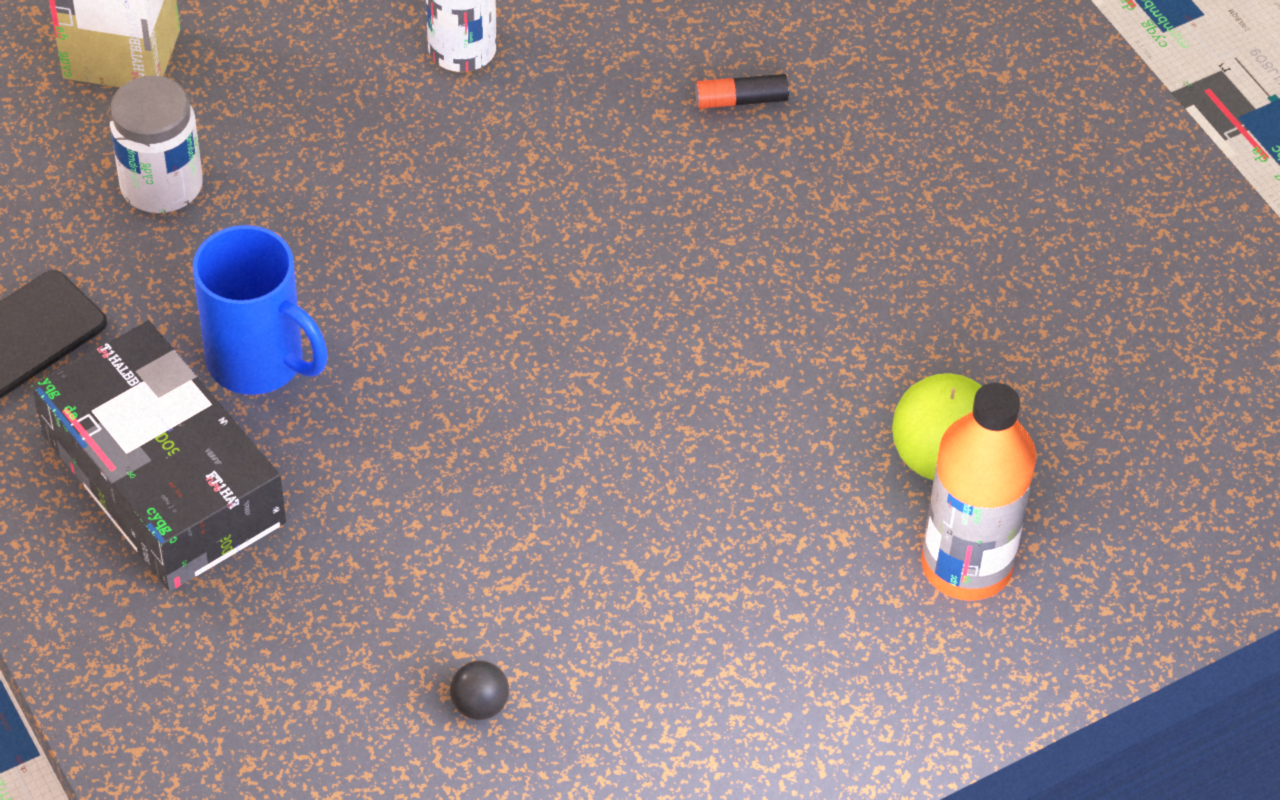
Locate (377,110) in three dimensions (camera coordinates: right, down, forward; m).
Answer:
(-0.202, -0.223, 2.550)

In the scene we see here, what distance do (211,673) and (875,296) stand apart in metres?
0.572

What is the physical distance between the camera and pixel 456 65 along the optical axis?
256.3 cm

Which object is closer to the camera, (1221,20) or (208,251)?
(208,251)

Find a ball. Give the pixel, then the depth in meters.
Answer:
[479, 690], 2.202 meters

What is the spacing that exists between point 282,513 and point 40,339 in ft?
0.789

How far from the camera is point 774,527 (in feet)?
7.641

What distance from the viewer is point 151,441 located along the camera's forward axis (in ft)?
7.505

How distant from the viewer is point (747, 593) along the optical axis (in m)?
2.296

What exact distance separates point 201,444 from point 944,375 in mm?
521

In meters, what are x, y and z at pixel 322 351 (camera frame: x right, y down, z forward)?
(-0.223, -0.034, 2.330)

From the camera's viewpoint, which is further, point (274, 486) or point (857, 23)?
point (857, 23)

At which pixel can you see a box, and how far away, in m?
(159, 454), 2.281 m

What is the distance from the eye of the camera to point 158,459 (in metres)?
2.279

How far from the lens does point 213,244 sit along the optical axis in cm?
233.9

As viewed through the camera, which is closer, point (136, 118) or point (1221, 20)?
point (136, 118)

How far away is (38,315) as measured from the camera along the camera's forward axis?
2.415 m

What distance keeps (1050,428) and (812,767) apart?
33.5 centimetres

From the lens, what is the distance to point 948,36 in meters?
2.608
